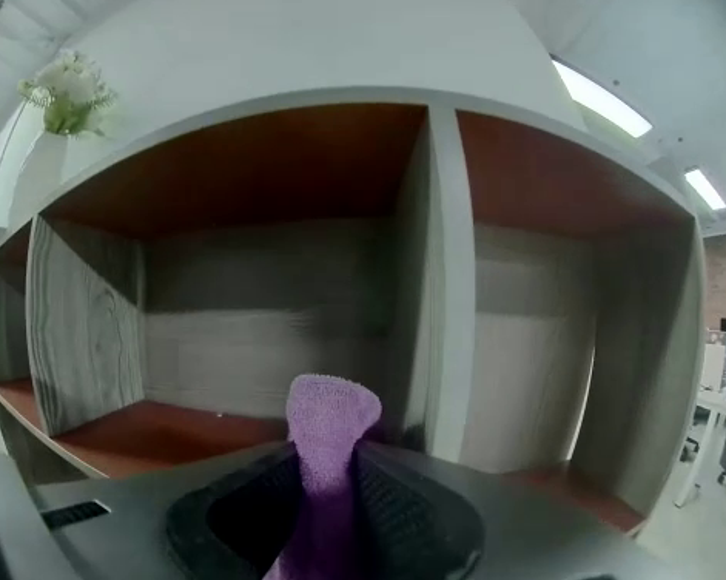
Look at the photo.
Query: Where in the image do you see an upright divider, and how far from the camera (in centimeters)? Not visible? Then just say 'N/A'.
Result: [449, 287], 8.4 cm
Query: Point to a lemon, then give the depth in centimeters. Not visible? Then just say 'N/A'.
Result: N/A
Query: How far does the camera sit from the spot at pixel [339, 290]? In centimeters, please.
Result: It's roughly 21.9 cm from the lens.
